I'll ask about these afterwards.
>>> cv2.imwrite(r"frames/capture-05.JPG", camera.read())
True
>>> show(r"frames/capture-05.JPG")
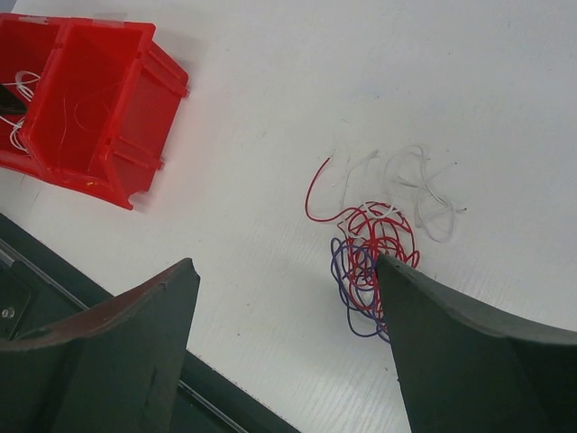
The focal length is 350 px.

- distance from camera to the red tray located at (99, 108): 422 mm.
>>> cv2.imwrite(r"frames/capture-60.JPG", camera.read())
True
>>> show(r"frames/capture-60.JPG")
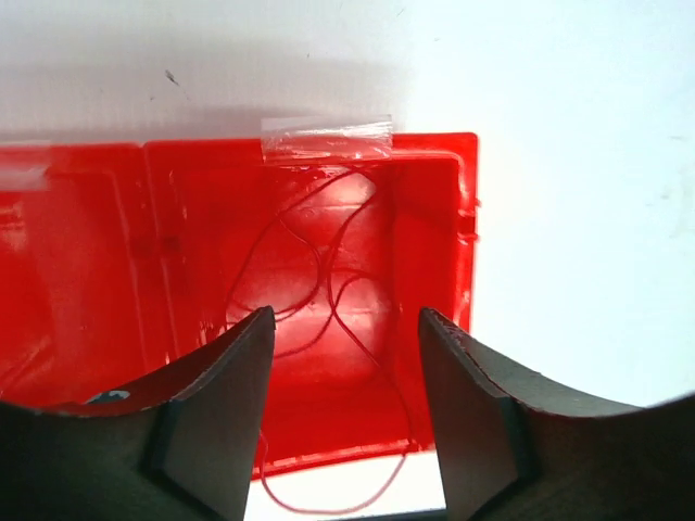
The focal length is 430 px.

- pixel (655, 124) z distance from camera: 260 mm.
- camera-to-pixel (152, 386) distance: 79 mm.
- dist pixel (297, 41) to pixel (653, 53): 208 mm.
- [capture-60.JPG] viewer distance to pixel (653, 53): 248 mm.
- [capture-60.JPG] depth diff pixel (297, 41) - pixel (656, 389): -109 mm.
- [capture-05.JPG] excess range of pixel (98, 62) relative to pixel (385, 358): 120 mm.
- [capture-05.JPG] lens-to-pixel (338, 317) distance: 305 mm.
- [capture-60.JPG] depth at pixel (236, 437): 100 mm.
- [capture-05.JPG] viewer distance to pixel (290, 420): 302 mm.
